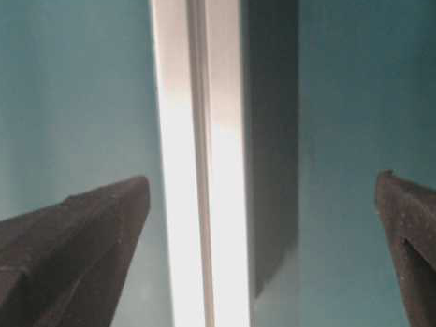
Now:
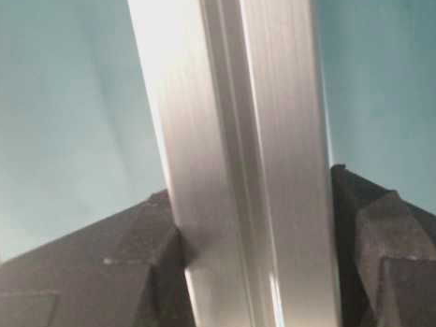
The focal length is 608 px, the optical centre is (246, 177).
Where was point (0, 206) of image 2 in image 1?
out of view
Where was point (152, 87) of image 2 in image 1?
moved
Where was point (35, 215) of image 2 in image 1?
out of view
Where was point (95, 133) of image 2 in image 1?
out of view
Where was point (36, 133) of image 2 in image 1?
out of view
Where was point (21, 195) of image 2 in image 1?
out of view
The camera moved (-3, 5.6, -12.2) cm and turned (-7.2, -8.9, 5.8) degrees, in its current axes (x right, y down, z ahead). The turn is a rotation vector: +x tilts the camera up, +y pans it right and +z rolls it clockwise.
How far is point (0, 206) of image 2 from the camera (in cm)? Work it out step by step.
Match in image 1: out of view, so can't triangulate
Depth by eye ≈ 47.0 cm
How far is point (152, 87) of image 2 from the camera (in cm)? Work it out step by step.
Match in image 1: it moved, so can't triangulate
Depth by eye ≈ 10.9 cm
